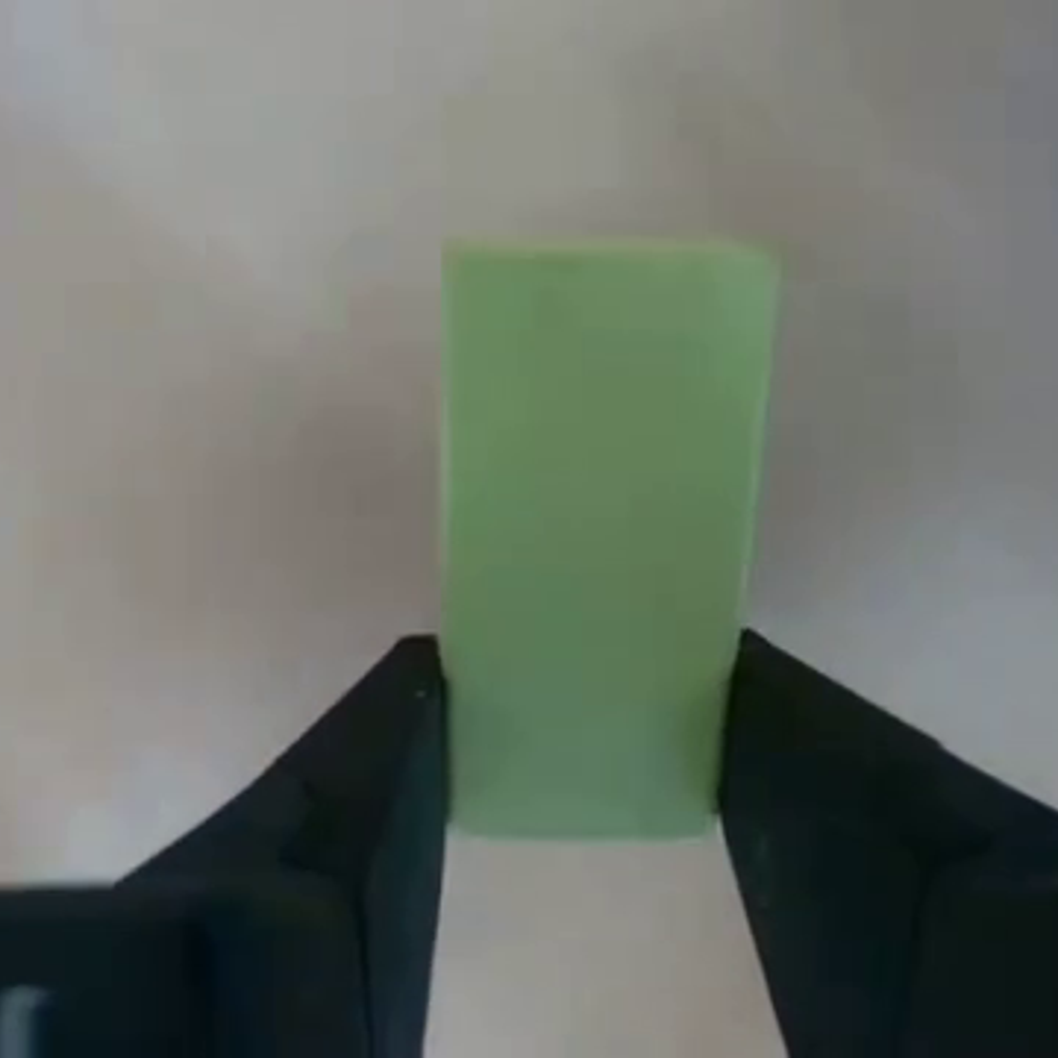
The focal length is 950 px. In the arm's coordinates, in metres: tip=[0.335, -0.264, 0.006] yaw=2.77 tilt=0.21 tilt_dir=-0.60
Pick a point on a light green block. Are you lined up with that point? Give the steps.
Light green block: at (609, 504)
Where the gripper would land: (576, 689)
Error right in the image ~ 0.003 m
Error up in the image ~ 0.025 m
Image right, in the arm's axes = (cos(yaw), sin(yaw)) = (cos(2.77), sin(2.77)) = (-0.932, 0.363)
Image up, in the arm's axes = (-sin(yaw), cos(yaw)) = (-0.363, -0.932)
Move = error right * image right + error up * image up = 0.003 * (-0.932, 0.363) + 0.025 * (-0.363, -0.932) = (-0.012, -0.022) m
Goal = tip + move = (0.335, -0.264) + (-0.012, -0.022) = (0.323, -0.286) m
Distance to move = sqrt((-0.012)**2 + (-0.022)**2) = 0.025 m
Lined up (within 0.02 m)? 0.025 >= 0.02, so no
